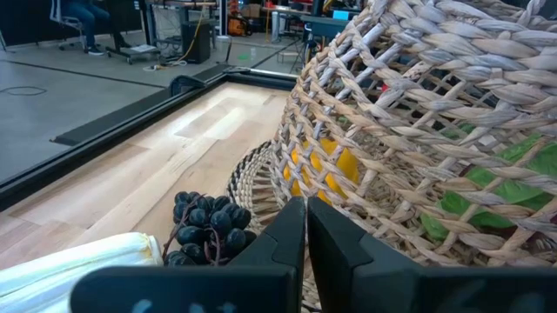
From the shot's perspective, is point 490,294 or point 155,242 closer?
point 490,294

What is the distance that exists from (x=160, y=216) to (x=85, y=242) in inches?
1.87

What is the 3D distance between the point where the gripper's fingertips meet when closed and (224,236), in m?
0.083

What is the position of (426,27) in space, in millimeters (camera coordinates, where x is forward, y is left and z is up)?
(125, -65, 59)

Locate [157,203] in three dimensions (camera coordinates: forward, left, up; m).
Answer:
(0.215, 0.094, -0.034)

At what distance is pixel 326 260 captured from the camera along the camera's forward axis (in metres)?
0.076

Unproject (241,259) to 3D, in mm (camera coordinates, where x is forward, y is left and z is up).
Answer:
(60, 8, -21)

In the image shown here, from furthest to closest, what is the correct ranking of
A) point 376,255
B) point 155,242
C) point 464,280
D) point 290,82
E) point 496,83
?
point 290,82
point 155,242
point 496,83
point 376,255
point 464,280

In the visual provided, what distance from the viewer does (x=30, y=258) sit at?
0.557ft

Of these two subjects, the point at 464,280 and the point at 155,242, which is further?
the point at 155,242

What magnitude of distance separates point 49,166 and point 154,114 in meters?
0.118

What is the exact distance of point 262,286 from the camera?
0.114 ft

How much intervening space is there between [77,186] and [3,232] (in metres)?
0.052

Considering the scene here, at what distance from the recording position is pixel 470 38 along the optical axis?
0.115 metres

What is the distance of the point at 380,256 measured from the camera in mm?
61

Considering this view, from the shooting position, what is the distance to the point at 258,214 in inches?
8.19

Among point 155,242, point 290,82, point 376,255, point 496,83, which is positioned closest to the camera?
point 376,255

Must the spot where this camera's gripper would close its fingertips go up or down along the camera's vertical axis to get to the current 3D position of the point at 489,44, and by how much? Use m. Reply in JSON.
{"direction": "up", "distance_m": 0.065}

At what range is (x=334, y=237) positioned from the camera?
71 mm

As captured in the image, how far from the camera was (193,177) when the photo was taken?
0.242 m

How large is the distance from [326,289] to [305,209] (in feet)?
0.084

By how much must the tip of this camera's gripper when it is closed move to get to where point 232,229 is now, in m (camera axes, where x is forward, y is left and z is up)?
(0.065, 0.040, -0.025)

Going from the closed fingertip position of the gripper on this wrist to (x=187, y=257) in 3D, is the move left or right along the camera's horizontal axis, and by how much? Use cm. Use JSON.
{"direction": "left", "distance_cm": 6.3}

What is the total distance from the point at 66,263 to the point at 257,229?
0.108 metres

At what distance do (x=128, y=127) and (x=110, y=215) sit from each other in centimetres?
12.0

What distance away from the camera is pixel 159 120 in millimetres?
327

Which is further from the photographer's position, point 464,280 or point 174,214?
point 174,214
